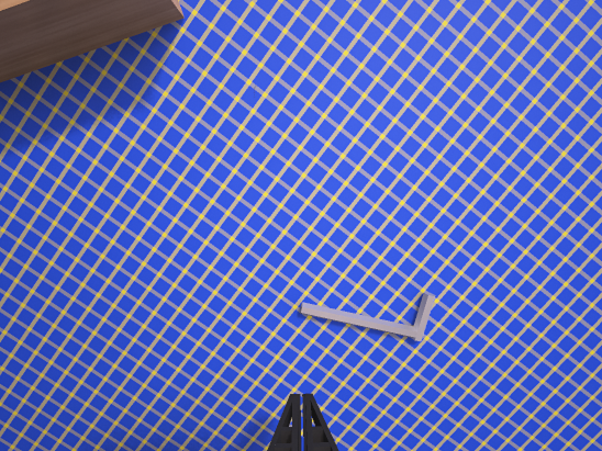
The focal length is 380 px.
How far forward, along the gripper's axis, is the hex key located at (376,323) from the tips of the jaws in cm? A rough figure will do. 4 centimetres
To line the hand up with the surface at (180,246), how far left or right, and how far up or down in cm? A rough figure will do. left: 6 centimetres, then up: 5 centimetres
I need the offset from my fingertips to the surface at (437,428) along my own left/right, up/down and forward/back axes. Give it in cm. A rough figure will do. right: 7 centimetres, then down: 5 centimetres, then forward: 5 centimetres
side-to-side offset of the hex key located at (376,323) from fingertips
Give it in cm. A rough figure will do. right: 4 centimetres
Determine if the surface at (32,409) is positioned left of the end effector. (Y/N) Y
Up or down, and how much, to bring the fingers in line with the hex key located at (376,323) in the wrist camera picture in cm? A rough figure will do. up: 1 centimetre
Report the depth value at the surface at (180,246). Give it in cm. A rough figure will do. 18 centimetres
